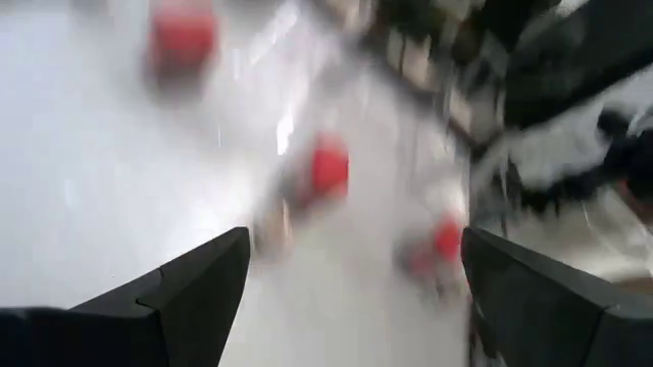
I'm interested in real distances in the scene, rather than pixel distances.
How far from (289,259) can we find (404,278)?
0.191 m

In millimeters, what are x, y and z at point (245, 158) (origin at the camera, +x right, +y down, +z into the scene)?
(-104, -35, 412)

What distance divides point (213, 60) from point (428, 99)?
1.531ft

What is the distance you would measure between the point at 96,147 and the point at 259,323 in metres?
0.237

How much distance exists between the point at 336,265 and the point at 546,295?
363 millimetres

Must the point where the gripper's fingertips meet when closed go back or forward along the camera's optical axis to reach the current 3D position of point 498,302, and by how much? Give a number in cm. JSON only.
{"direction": "back", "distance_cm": 2.4}

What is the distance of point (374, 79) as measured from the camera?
0.680 metres

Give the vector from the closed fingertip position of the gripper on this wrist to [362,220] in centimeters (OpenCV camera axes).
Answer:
(4.0, 3.1, 37.4)

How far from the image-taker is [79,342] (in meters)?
0.041

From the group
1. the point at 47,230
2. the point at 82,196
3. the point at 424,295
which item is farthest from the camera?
the point at 424,295

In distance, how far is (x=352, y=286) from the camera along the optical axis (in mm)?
423

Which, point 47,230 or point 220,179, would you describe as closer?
point 47,230

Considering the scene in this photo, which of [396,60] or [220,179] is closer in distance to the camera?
[220,179]

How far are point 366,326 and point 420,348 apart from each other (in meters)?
0.096

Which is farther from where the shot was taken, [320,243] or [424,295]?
[424,295]

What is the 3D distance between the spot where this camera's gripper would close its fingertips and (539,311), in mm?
53

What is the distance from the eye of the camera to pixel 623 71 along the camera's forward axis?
22.79 inches

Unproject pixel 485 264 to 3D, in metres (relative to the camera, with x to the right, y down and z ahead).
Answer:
(0.043, 0.022, 0.091)

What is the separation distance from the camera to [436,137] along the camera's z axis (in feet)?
2.383

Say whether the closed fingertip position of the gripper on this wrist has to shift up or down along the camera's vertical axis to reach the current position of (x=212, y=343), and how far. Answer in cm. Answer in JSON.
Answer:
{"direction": "down", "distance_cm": 1.9}

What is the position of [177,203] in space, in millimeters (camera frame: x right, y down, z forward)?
(-156, 18, 339)

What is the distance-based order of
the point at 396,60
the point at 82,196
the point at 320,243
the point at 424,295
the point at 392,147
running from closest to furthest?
the point at 82,196, the point at 320,243, the point at 424,295, the point at 392,147, the point at 396,60

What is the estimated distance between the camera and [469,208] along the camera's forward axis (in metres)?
0.681

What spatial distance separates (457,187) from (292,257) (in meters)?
0.438

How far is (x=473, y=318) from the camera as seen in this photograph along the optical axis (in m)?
0.524

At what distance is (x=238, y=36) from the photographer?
1.641 ft

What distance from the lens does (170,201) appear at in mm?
337
